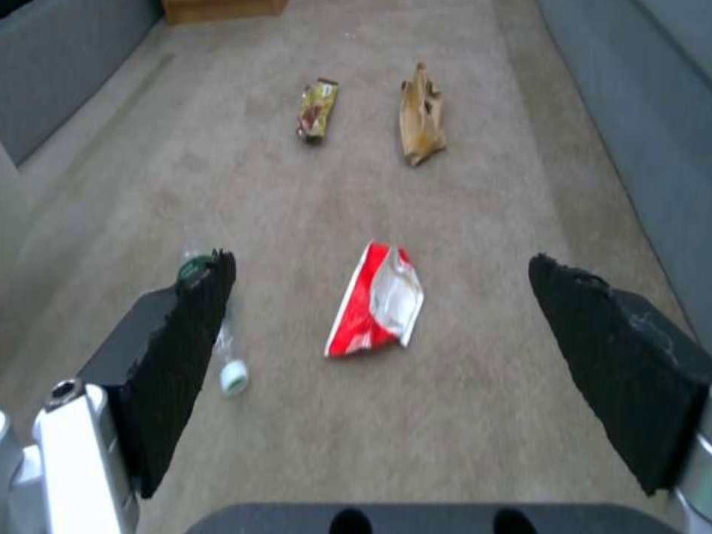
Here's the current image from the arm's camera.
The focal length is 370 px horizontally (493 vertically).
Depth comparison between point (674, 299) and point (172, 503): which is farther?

Point (674, 299).

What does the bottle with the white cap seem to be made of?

It seems to be made of clear plastic.

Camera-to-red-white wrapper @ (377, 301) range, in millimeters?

Approx. 450 millimetres.

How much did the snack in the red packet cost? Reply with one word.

Unknown

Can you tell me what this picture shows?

A gripper with two black fingers is held over a beige surface with grey sides, where a few crumpled wrappers and a clear bottle are lying.

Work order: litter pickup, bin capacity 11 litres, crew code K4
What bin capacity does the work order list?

11 litres

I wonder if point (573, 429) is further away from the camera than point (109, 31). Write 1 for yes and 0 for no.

0

